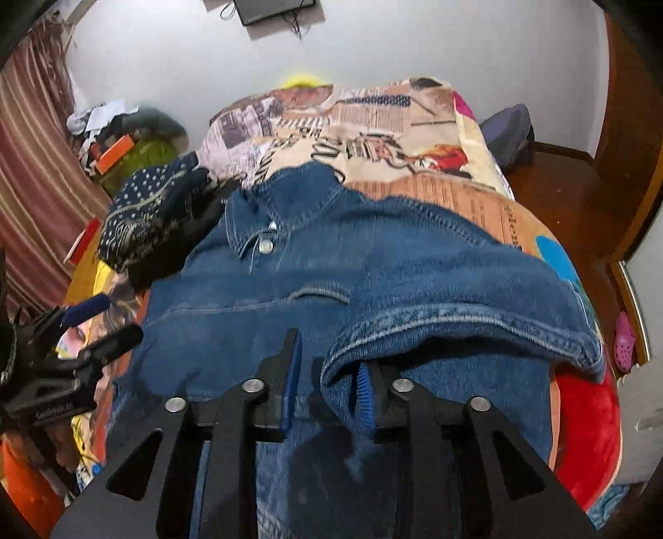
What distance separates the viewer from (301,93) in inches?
24.94

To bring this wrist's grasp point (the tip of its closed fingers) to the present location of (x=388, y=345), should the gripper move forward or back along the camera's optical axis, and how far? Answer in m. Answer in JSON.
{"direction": "back", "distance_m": 0.037}

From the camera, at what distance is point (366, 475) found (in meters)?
0.106

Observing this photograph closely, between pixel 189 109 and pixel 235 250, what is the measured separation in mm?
1596

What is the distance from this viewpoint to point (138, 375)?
216 mm

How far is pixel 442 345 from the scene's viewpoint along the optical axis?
4.37 inches

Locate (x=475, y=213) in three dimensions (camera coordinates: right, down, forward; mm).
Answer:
(162, -66, 233)

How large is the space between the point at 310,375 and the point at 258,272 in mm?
151

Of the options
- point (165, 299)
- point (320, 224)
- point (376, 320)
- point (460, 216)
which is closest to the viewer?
point (376, 320)

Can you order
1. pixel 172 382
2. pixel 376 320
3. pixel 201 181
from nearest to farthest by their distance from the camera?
pixel 376 320 → pixel 172 382 → pixel 201 181

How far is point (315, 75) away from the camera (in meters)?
1.094

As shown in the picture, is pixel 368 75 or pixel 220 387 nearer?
pixel 220 387

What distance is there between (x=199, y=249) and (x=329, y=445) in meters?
0.325

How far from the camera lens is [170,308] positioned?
289 mm

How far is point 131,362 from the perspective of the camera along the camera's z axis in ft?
0.776

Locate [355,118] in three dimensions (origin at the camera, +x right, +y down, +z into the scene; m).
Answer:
(0.081, -0.390, 0.550)

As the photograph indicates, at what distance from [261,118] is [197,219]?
0.399 metres

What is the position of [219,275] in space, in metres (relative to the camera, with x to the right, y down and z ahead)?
(-0.129, 0.000, 0.302)

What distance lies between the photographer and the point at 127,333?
0.436ft

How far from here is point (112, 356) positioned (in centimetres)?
11.7

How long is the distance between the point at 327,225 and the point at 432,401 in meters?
0.229

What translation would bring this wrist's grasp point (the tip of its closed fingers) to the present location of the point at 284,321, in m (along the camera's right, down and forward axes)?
(-0.031, 0.000, 0.065)

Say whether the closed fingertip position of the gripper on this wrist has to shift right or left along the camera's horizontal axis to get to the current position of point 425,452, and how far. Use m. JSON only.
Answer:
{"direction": "right", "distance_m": 0.023}

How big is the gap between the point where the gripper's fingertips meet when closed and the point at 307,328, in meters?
0.050

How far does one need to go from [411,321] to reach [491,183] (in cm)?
47.0

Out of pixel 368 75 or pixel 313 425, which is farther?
pixel 368 75
